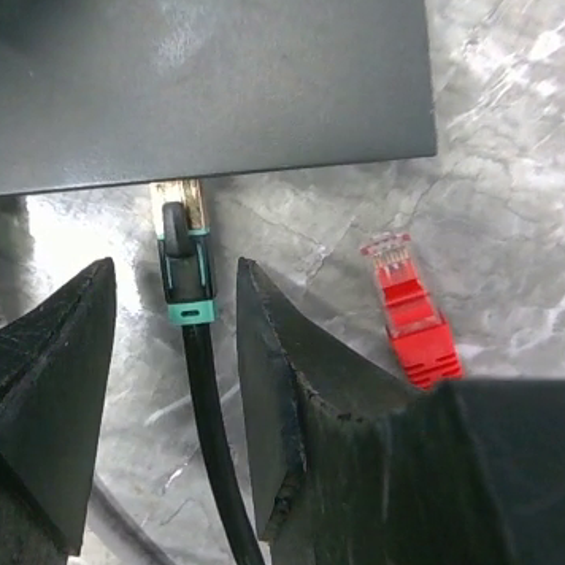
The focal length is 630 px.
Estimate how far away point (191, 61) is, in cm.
13.4
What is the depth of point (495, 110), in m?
0.147
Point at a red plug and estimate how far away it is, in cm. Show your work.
Location: (421, 337)
Edge pixels: (386, 319), (433, 303)
Size in the image = √((433 - 386)² + (319 - 303)²) = 50 px
Physical size ≈ 1.1 cm
Distance from the camera = focal length · physical size / size in the image = 630 · 1.1 / 50 = 13.9 cm
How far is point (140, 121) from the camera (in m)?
0.137
